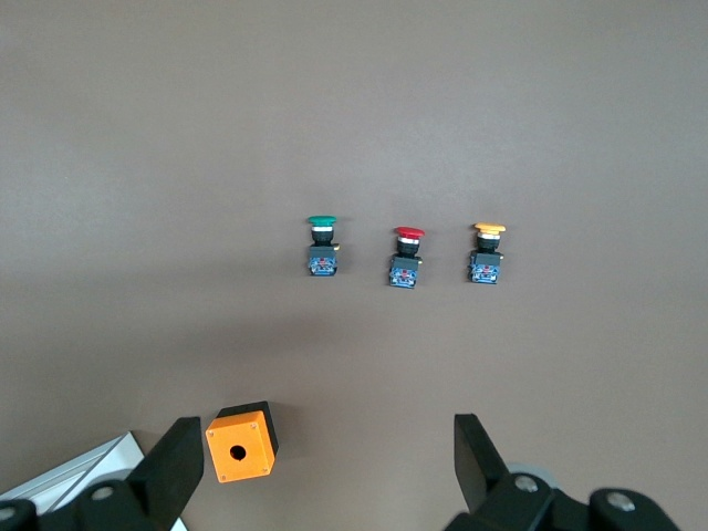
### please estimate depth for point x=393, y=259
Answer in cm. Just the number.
56.7

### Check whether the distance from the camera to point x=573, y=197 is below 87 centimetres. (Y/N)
Y

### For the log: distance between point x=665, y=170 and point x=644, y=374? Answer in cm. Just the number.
28.2

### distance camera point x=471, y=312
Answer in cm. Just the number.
59.4

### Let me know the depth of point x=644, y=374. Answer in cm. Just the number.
60.1

